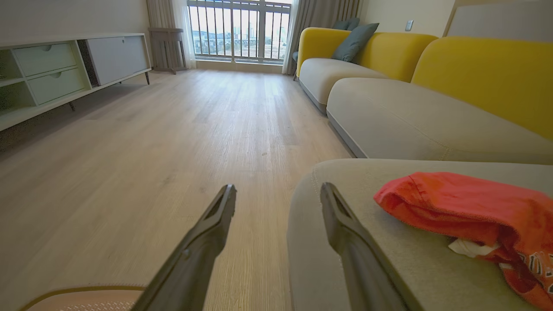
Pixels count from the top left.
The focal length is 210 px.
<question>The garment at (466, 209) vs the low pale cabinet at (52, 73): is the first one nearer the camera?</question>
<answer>Yep.</answer>
